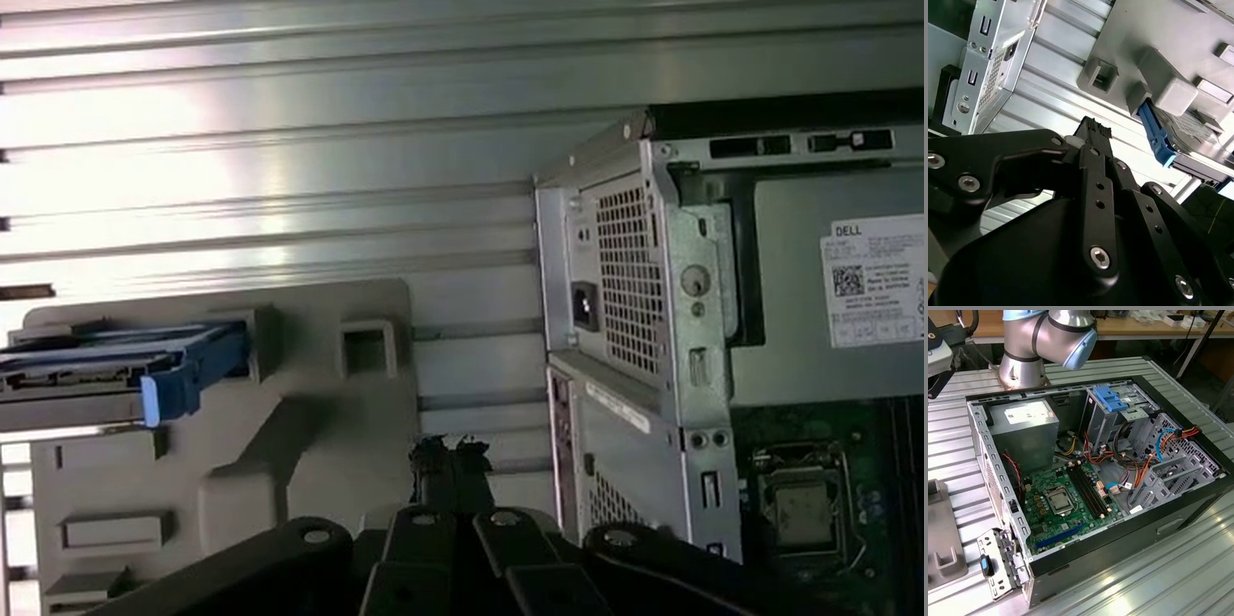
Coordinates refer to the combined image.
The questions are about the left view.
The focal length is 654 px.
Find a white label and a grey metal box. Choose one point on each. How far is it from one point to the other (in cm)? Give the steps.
White label: pixel (880, 259), depth ~ 21.9 cm
Grey metal box: pixel (834, 358), depth ~ 21.8 cm
Gap across the image ~ 3.7 cm
Depth gap = 21.9 - 21.8 = 0.1 cm
Distance = sqrt(gap across the image**2 + depth gap**2) = sqrt(3.7**2 + 0.1**2) = 3.7 cm
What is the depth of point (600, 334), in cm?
31.3
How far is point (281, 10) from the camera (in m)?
0.378
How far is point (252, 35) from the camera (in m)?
0.377
